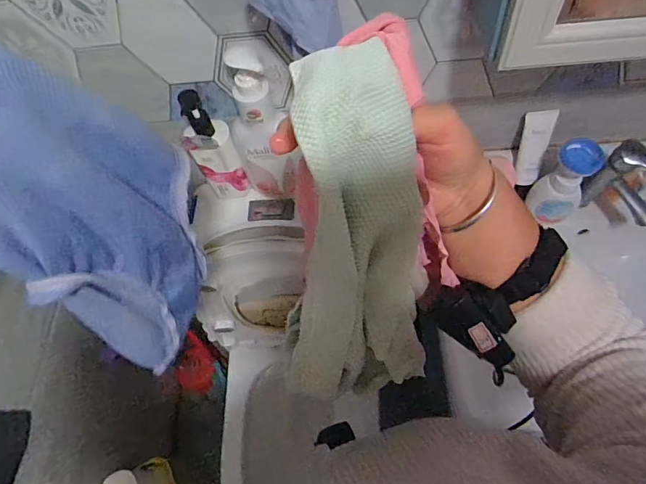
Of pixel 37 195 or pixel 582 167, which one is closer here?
pixel 37 195

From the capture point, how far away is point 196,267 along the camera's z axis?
415 millimetres

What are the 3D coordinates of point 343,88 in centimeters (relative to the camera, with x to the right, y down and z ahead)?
(1.0, -7.1, 19.6)

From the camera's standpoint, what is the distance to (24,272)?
27.1 cm

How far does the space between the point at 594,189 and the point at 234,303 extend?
68.3 centimetres

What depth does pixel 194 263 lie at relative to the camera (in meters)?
0.404

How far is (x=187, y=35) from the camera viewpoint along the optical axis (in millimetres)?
579

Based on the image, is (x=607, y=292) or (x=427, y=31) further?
(x=427, y=31)

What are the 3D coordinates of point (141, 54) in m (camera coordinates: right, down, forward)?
(-0.246, -0.259, 0.603)

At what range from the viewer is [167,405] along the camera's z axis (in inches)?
51.40

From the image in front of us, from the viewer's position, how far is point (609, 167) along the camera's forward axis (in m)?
0.656

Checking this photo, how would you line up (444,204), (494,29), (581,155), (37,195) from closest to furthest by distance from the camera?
(37,195) → (444,204) → (494,29) → (581,155)

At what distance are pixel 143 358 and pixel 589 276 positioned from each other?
1.284ft

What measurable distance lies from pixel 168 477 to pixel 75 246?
3.164 feet

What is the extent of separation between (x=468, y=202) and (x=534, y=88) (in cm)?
46.4

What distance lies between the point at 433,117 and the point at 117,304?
27.6 centimetres

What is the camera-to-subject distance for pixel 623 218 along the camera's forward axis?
72.1 cm

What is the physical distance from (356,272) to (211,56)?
0.490 metres

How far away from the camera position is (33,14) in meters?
0.553

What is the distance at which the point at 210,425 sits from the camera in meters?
1.341

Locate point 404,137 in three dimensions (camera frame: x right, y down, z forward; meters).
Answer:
(0.041, -0.052, 0.206)

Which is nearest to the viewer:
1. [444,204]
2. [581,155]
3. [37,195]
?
[37,195]

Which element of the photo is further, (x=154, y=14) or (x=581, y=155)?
(x=581, y=155)
